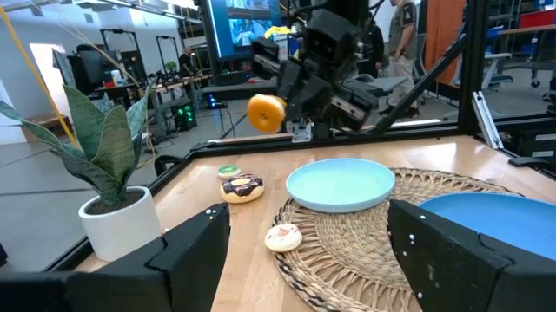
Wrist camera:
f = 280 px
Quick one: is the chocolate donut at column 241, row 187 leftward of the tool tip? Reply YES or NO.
YES
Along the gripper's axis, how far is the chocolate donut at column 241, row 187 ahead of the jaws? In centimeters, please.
36.5
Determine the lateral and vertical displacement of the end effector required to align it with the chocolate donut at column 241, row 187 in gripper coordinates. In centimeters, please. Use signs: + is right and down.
(-8.1, 16.8)
